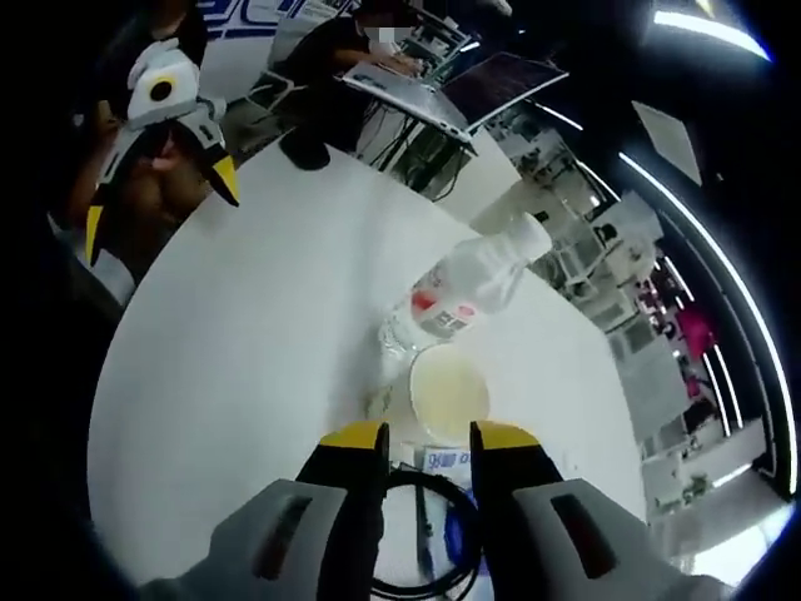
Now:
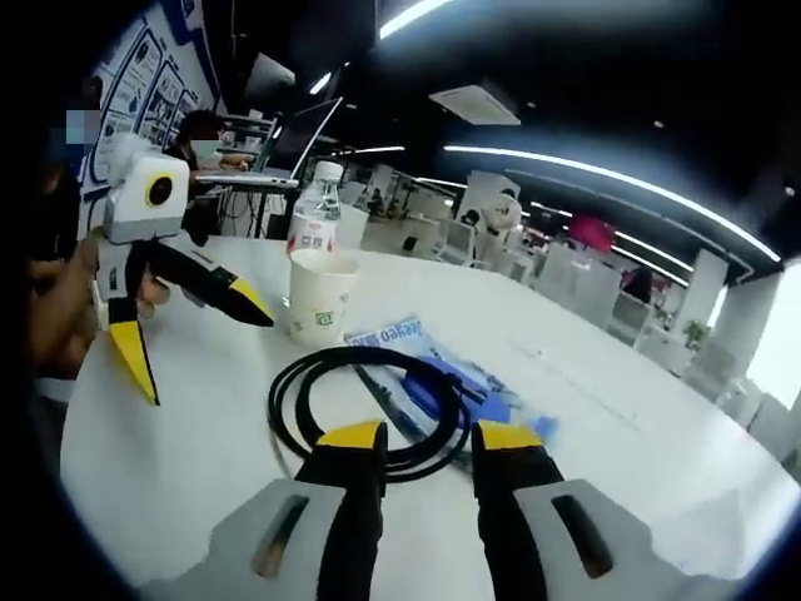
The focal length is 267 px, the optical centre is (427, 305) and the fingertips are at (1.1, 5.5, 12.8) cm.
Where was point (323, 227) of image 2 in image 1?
[475, 315]
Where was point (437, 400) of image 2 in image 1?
[463, 547]
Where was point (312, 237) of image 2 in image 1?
[454, 318]
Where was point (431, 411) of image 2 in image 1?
[452, 555]
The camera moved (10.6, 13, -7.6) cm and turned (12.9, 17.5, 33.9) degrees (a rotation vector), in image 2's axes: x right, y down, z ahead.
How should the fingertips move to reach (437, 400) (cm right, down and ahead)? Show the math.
In image 1: (463, 547)
Lens distortion: too large to triangulate
Estimated depth ~ 21.1 cm
Right of the camera ~ 0.8 cm
Down from the camera ~ 7.9 cm
Offset = (right, down, depth) - fingertips = (0.8, 7.9, 21.1) - (1.1, 5.5, 12.8) = (-0.3, 2.4, 8.3) cm
Is that point where the fingertips would close? no
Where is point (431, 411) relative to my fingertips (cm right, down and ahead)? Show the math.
In image 1: (452, 555)
Lens distortion: too large to triangulate
Estimated depth ~ 20.2 cm
Right of the camera ~ 0.3 cm
Down from the camera ~ 8.5 cm
Offset = (right, down, depth) - fingertips = (0.3, 8.5, 20.2) - (1.1, 5.5, 12.8) = (-0.8, 3.0, 7.4) cm
Is that point where the fingertips would close? no
